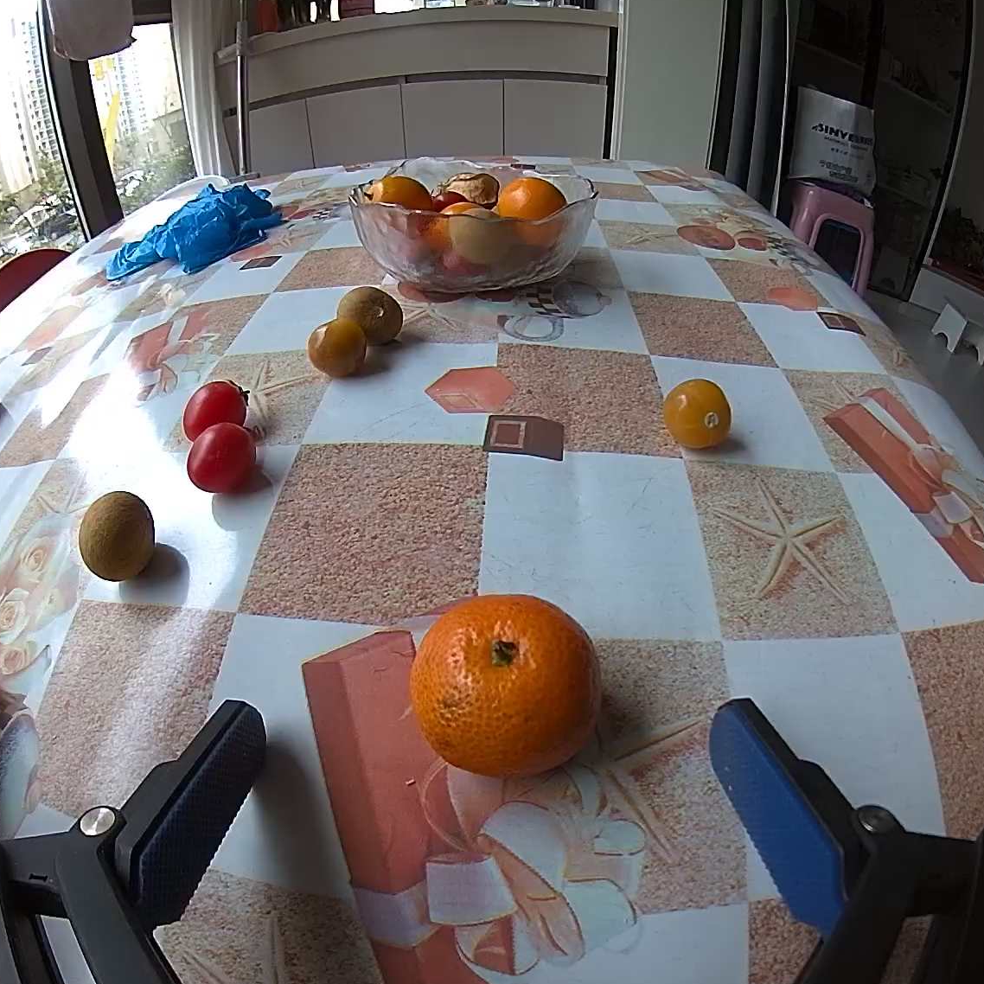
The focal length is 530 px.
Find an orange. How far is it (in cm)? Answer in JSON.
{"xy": [506, 670], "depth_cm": 9.1}
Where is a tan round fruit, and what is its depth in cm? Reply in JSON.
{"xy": [117, 526], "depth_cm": 12.4}
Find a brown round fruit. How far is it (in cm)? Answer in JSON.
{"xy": [337, 342], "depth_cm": 18.3}
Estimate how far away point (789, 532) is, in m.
0.146
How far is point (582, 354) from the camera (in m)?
0.204
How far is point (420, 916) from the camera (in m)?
0.089
